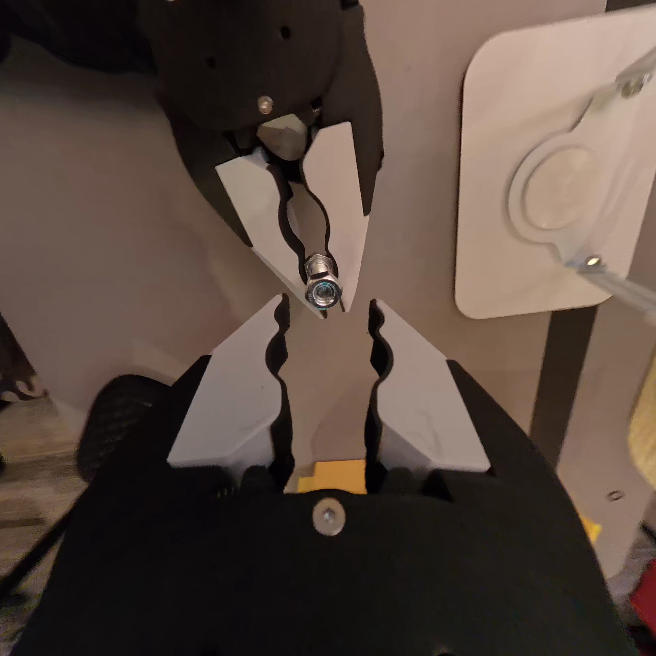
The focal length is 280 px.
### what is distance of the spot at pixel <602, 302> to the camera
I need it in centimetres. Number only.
29

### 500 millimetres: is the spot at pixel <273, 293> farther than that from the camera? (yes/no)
no

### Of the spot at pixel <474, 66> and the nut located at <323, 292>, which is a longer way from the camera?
spot at pixel <474, 66>

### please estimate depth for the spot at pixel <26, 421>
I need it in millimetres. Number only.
1201

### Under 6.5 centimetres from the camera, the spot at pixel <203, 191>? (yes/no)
no

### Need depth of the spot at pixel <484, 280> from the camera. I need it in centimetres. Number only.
28

